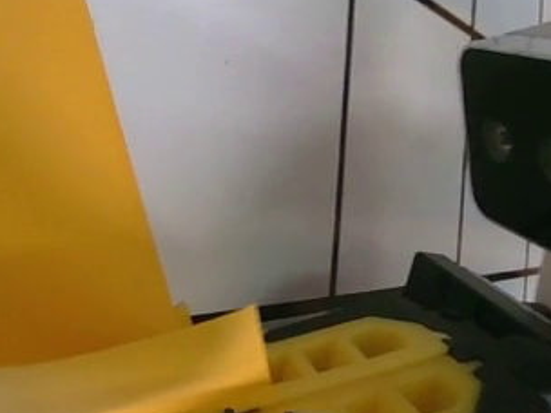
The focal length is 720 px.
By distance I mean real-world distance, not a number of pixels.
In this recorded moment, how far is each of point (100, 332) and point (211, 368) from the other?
22 millimetres

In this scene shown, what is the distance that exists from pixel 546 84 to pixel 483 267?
187 millimetres

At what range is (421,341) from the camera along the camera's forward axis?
150 millimetres

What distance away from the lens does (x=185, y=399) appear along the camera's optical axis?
4.89 inches

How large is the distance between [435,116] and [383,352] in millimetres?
128

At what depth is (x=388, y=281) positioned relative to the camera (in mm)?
235

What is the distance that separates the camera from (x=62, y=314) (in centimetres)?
12.3

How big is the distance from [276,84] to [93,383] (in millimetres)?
88

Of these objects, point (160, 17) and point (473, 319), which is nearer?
point (160, 17)

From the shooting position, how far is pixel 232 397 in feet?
0.421

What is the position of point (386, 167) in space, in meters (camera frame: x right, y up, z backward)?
(0.035, 0.012, -0.229)

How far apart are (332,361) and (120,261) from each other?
0.050 meters

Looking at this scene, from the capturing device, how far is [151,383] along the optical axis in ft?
0.398

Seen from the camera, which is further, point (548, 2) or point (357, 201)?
point (548, 2)

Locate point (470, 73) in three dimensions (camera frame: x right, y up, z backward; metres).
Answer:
(0.043, 0.030, -0.160)

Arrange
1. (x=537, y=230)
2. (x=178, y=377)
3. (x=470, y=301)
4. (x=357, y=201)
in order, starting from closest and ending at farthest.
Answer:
(x=178, y=377) < (x=537, y=230) < (x=470, y=301) < (x=357, y=201)

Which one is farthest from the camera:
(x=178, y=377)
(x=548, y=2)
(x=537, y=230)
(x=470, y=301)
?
(x=548, y=2)

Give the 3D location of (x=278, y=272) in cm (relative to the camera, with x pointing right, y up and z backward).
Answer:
(0.1, -1.7, -18.1)

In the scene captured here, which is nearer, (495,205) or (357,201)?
(495,205)

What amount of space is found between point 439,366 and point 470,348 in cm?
1.1

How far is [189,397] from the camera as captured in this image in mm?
124

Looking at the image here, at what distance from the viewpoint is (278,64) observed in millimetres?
176

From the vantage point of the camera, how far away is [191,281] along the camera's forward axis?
153mm
